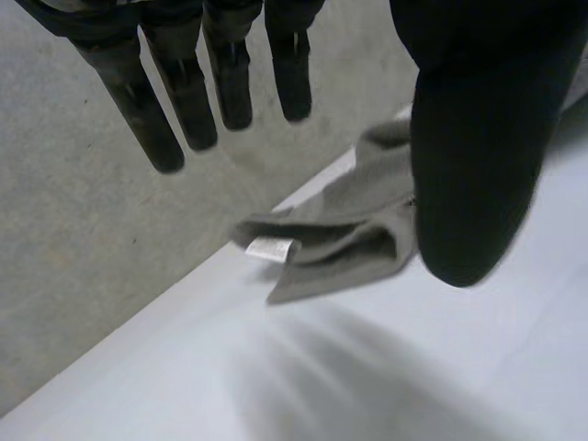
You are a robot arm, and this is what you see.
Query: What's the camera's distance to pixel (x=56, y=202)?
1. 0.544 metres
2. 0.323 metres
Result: 1
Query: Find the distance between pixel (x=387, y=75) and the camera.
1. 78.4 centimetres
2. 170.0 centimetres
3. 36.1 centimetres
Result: 1
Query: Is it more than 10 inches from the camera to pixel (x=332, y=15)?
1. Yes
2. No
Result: 1
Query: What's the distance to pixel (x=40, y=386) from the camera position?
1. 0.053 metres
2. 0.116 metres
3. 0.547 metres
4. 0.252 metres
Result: 3
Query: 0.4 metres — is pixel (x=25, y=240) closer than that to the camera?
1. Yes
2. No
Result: 2
